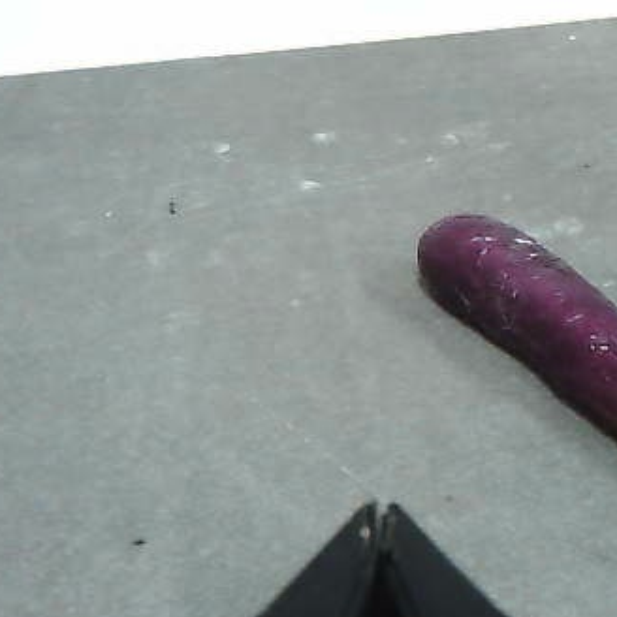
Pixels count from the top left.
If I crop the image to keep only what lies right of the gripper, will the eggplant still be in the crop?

yes

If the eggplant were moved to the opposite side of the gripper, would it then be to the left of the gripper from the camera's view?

yes

